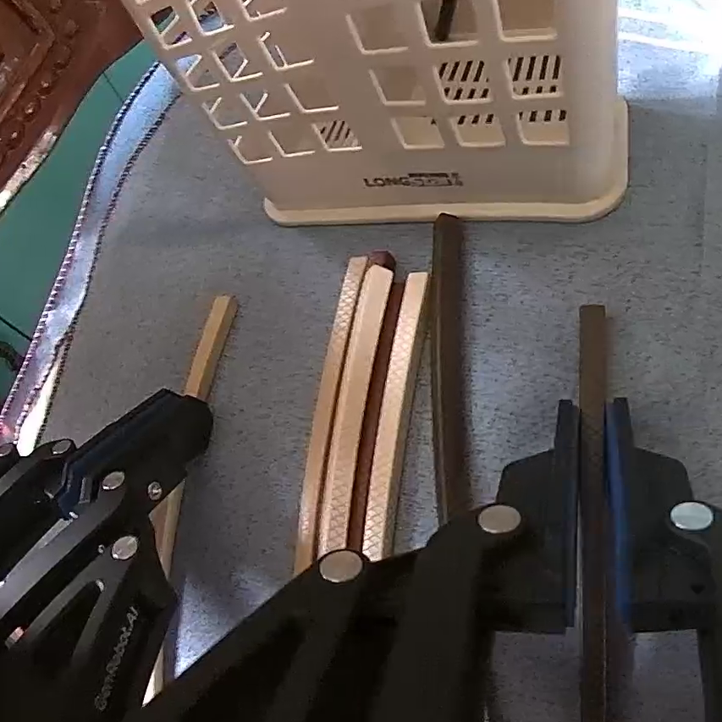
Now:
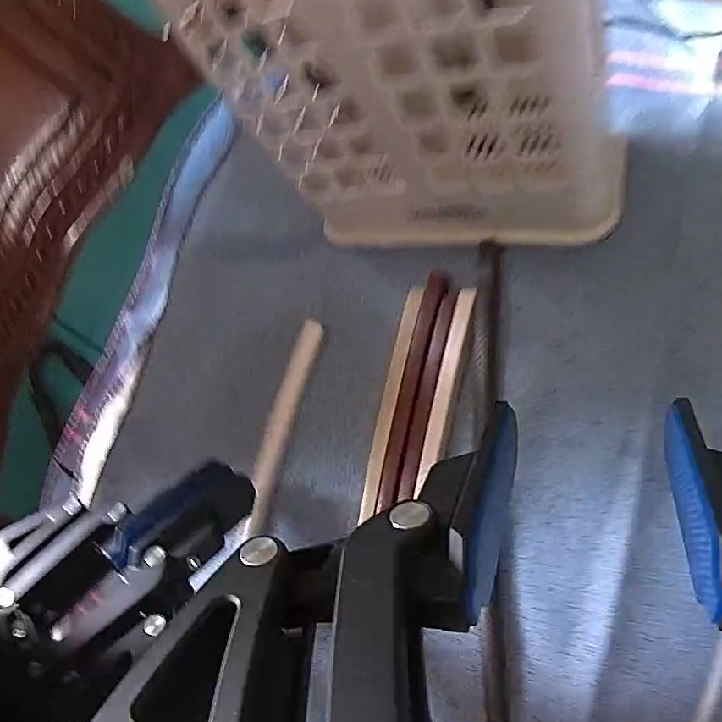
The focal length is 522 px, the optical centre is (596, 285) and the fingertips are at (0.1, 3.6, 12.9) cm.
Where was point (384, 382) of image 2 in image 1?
[320, 374]
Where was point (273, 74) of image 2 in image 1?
out of view
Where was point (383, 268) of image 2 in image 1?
[331, 250]
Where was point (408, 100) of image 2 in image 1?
[370, 23]
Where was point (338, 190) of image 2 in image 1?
[280, 154]
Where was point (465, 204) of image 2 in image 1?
[438, 168]
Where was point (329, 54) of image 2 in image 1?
out of view
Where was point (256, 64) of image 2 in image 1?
out of view
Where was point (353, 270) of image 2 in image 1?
[294, 253]
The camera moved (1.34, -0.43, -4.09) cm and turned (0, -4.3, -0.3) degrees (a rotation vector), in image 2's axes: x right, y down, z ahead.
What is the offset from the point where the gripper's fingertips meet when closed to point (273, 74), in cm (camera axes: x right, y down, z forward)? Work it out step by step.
In image 1: out of view, so can't triangulate
Depth: about 13.6 cm
Right of the camera: about -10.5 cm
Down from the camera: about -6.9 cm
Offset = (right, down, depth) - fingertips = (-10.5, -6.9, 13.6) - (0.1, 3.6, 12.9) = (-10.6, -10.5, 0.7) cm
Between the fingers? no
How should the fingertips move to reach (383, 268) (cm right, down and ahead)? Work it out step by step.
In image 1: (331, 250)
Lens distortion: too large to triangulate
Depth: about 20.9 cm
Right of the camera: about -9.0 cm
Down from the camera: about -0.7 cm
Offset = (right, down, depth) - fingertips = (-9.0, -0.7, 20.9) - (0.1, 3.6, 12.9) = (-9.1, -4.3, 8.0) cm
Between the fingers? no
